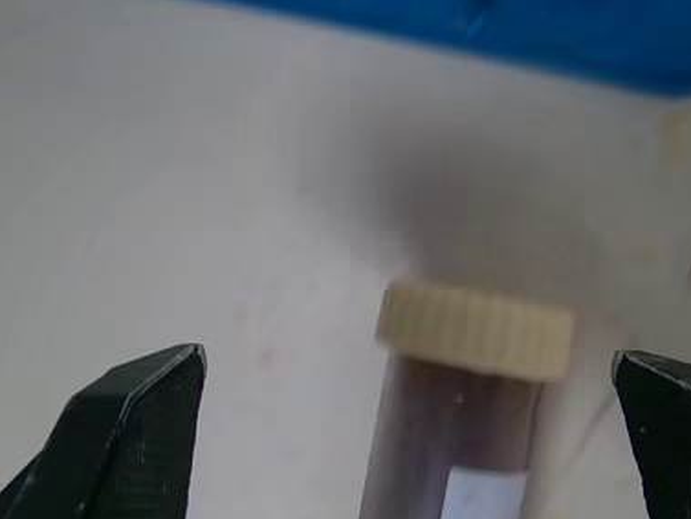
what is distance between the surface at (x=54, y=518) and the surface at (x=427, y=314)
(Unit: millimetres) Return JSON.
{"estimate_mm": 80}

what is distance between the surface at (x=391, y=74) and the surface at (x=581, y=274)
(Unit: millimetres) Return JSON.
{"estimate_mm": 62}

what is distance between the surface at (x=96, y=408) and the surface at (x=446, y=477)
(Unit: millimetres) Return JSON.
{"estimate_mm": 79}

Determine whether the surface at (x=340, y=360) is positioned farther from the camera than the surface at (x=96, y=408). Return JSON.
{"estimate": true}

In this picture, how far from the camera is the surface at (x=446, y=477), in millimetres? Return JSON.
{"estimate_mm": 133}

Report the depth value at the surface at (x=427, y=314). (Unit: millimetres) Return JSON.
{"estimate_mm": 129}

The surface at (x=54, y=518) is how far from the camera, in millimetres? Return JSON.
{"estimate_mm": 61}

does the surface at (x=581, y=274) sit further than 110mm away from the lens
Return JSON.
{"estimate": true}

